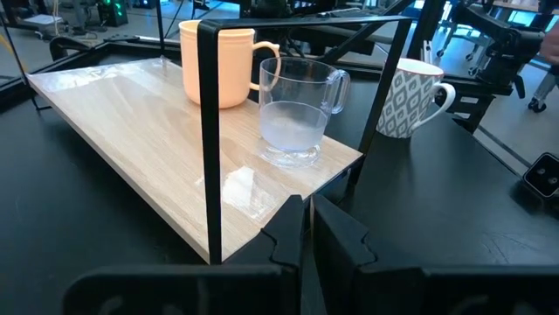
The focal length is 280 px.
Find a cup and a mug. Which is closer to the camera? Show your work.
Cup: pixel (303, 92), depth ≈ 23.9 cm
Mug: pixel (416, 84), depth ≈ 38.6 cm
Compare the depths: 23.9 < 38.6
Closer to the camera: cup
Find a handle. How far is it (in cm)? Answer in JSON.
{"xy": [439, 86], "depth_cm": 38.7}
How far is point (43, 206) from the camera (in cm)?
26.6
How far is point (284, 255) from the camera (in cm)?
6.2
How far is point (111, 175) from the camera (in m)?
0.312
